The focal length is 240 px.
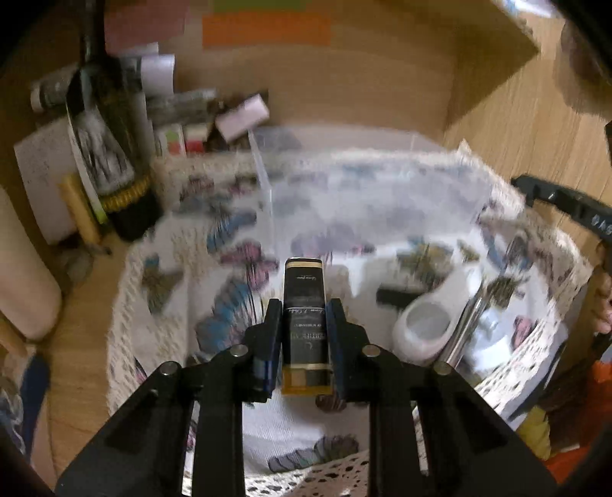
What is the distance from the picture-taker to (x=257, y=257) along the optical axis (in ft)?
0.669

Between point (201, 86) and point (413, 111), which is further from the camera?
point (413, 111)

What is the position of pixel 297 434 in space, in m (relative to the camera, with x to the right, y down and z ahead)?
(-0.005, 0.109, 0.104)

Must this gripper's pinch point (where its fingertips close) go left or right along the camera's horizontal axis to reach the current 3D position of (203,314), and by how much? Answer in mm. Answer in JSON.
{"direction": "left", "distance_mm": 76}

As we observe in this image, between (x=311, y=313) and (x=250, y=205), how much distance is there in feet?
0.591

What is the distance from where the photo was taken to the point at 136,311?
0.490ft

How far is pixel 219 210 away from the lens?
0.804 ft

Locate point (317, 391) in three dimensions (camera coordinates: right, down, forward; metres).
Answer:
(0.005, 0.063, 0.089)

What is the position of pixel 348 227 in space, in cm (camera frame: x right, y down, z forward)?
(3.5, -1.7, 19.6)

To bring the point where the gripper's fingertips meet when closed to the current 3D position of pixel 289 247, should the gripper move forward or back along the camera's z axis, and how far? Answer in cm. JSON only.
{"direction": "forward", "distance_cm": 6.3}

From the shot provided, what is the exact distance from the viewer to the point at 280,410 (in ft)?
0.379

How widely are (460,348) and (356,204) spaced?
0.440 ft

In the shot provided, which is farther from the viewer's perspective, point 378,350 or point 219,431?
point 378,350

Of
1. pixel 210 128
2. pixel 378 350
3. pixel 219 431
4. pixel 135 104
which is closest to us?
pixel 219 431

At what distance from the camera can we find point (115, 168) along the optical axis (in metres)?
0.161

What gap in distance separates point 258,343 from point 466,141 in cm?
56.0

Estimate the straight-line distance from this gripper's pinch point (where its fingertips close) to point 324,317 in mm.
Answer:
21

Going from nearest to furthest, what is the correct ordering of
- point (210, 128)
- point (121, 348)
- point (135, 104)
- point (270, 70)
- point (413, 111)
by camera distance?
point (121, 348)
point (135, 104)
point (210, 128)
point (270, 70)
point (413, 111)

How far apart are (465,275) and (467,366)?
3.24 inches

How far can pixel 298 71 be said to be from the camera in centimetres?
30.9

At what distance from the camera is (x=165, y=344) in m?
0.133

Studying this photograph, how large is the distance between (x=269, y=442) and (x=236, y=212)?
21.7cm

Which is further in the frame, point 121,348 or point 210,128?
point 210,128

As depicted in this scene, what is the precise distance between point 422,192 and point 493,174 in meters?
0.327

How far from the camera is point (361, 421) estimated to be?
110 mm

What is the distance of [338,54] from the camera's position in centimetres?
29.8

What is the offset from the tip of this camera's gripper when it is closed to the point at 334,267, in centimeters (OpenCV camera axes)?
(2.5, -1.7, 7.1)
